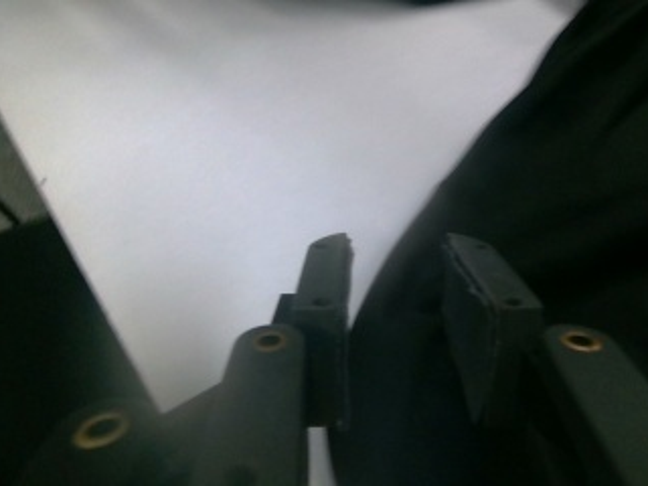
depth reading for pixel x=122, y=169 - 17cm.
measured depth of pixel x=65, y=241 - 16cm.
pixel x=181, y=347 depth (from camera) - 14cm.
